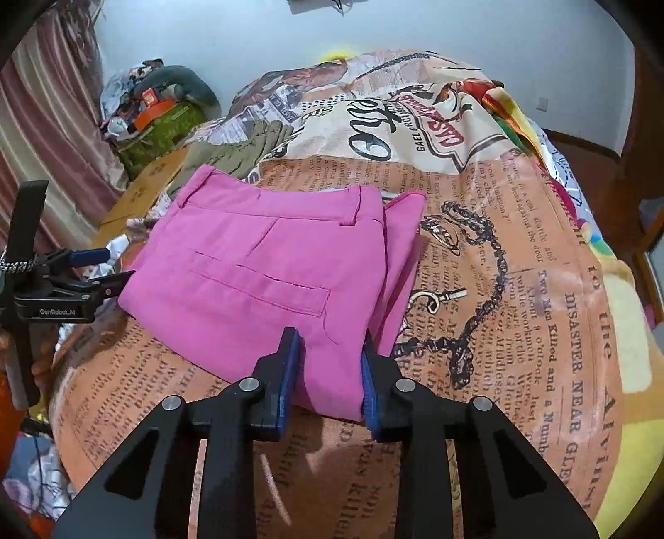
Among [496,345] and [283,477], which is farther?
[496,345]

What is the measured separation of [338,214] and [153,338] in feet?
0.49

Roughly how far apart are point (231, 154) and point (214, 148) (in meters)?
0.09

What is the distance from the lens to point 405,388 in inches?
2.86

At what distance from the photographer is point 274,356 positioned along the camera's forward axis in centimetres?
9.2

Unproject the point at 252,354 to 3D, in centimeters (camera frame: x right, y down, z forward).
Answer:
(-3.5, 3.8, 11.7)

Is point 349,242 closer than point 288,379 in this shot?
No

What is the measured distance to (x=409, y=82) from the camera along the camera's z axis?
0.43 meters

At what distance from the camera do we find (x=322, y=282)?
0.441ft

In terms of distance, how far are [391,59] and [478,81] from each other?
10.19 inches

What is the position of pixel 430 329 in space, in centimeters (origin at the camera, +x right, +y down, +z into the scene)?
(6.3, 3.2, 14.1)

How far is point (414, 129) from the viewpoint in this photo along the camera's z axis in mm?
309

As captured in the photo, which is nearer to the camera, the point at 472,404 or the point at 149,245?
the point at 472,404

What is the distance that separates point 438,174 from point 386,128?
97mm

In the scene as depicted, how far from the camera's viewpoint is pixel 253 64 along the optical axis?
1.12m

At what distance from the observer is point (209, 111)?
141.4 cm

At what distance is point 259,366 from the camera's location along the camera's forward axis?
86mm

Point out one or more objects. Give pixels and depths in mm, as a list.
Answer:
- printed bedspread [518, 290]: 170 mm
